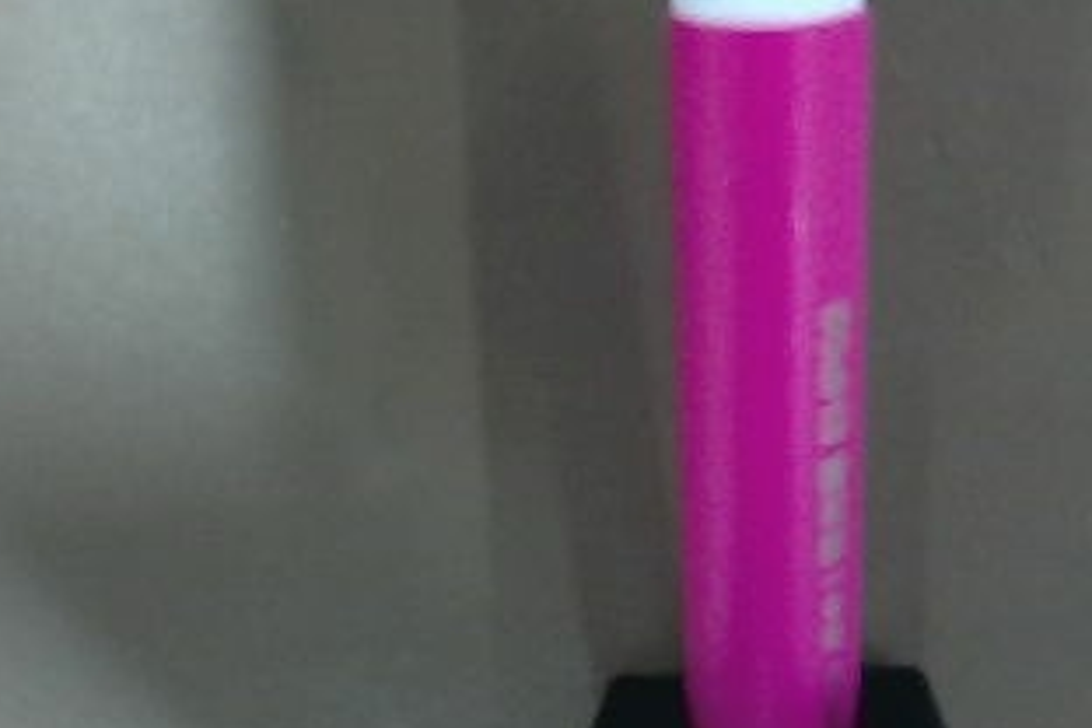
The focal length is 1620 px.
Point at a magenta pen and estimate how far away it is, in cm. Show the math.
Pixel: (768, 12)
Edge pixels: (684, 476), (862, 476)
Size in pixels = 862 - 684 = 178 px
True size ≈ 1.5 cm
Depth = focal length * true size / size in pixels = 1620 * 1.5 / 178 = 13.7 cm
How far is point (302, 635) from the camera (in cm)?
15.3
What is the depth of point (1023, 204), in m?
0.144
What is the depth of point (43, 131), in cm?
13.8
